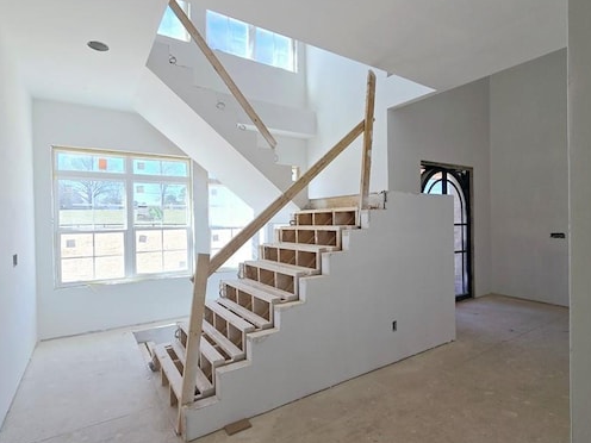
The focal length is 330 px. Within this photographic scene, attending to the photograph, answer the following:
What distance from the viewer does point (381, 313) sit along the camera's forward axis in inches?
125

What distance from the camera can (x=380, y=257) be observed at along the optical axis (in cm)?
316

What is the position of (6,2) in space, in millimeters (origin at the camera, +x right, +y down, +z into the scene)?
(-1991, -1504, 2191)

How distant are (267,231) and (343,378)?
3.33m

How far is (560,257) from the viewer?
5169 mm

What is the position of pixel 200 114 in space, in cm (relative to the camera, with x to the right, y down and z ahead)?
(-99, -111, 340)

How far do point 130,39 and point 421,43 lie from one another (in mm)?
2478

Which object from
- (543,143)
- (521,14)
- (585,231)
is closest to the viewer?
(585,231)

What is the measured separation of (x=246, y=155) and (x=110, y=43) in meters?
1.59

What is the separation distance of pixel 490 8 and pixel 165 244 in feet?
14.6

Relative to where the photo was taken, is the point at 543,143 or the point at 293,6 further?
the point at 543,143

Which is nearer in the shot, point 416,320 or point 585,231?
point 585,231

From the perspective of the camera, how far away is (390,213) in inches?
127

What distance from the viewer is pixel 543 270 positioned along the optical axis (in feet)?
17.6

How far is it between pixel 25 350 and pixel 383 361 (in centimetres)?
341

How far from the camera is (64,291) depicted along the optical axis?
157 inches

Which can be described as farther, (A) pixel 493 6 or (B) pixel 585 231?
(A) pixel 493 6

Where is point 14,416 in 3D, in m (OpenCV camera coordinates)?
(-2.04, 1.42, 2.35)

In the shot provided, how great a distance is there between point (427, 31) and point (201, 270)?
2607 mm

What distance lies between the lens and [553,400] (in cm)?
257

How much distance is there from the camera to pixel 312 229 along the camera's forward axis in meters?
3.30

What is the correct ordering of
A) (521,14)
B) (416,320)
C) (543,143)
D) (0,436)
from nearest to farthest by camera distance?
(0,436) < (521,14) < (416,320) < (543,143)

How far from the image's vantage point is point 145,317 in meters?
4.49
